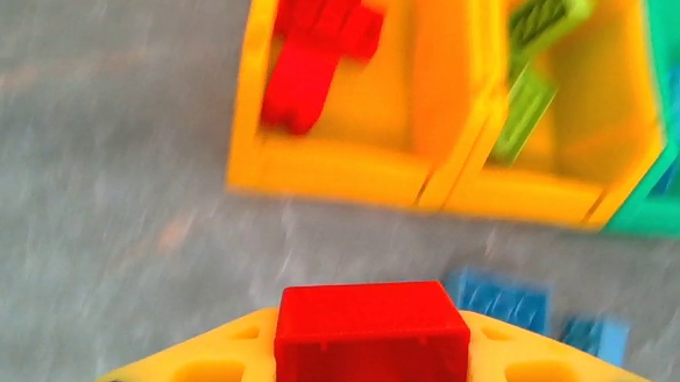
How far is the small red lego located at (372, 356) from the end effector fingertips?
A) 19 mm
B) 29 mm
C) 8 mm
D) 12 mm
B) 29 mm
